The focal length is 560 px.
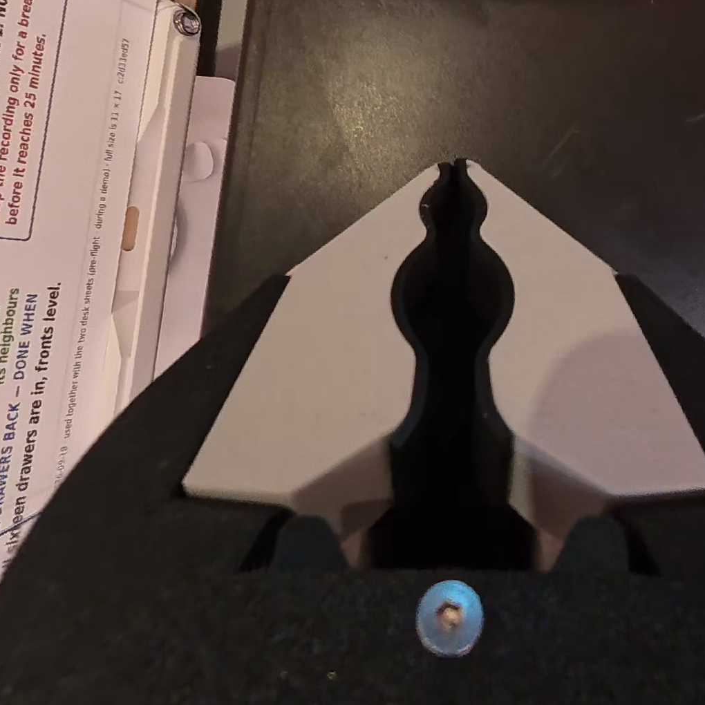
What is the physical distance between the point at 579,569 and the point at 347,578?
2.3 centimetres

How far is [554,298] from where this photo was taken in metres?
0.087

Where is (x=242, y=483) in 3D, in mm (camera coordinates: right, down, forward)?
(-11, 14, 73)

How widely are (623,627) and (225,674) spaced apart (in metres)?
0.034

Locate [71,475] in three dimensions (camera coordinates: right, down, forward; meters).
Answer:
(-0.032, 0.012, 0.078)

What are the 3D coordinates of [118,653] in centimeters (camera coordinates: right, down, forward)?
(-1.8, 2.4, 5.9)

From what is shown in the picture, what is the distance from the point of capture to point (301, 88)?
0.499 feet

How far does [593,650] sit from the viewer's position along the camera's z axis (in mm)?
51

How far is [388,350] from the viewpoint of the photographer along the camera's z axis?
0.277 ft

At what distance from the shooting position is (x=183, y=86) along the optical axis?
0.250 metres

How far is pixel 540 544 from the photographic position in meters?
0.150

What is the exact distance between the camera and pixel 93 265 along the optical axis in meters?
0.261

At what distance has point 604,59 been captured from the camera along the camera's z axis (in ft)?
0.419

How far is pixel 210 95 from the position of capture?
0.380m
